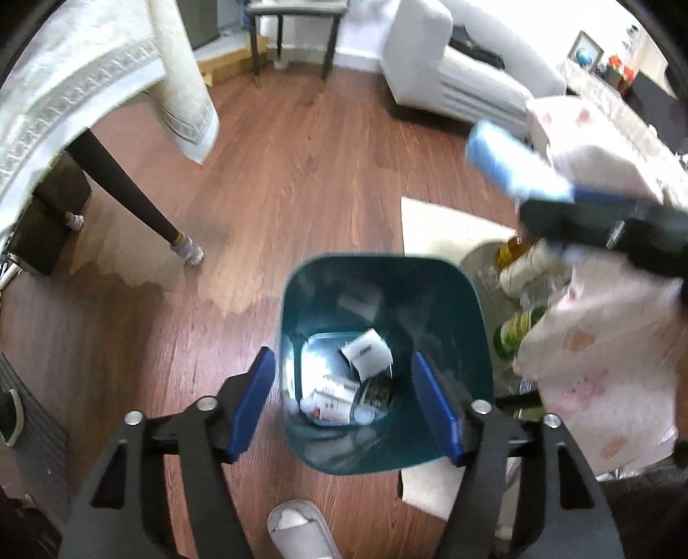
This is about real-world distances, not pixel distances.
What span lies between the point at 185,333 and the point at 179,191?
0.420 m

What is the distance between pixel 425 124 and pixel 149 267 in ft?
3.729

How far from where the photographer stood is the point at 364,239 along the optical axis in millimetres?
636

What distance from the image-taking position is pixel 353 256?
282 mm

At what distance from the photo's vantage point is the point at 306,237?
2.017ft

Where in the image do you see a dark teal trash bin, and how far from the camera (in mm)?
[468,310], 297 mm

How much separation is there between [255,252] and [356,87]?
1.020 m

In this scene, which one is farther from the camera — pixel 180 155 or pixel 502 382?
pixel 180 155

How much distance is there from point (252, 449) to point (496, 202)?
1.019m

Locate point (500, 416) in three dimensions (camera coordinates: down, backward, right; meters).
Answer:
(0.042, -0.065, 0.050)

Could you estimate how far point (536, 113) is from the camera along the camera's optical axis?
0.707 feet

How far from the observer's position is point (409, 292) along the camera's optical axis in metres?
0.371

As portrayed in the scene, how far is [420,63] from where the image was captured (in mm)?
639

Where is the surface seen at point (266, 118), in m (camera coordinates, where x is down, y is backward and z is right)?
(-0.616, -0.807, -0.277)

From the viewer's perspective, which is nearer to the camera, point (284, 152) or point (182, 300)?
point (182, 300)

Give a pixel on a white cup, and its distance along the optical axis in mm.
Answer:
(366,352), 476 mm

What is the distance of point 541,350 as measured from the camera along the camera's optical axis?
181 mm

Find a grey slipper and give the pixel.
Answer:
[297,533]

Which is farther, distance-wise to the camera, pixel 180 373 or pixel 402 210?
pixel 402 210

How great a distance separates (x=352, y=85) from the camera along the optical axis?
101.8 cm
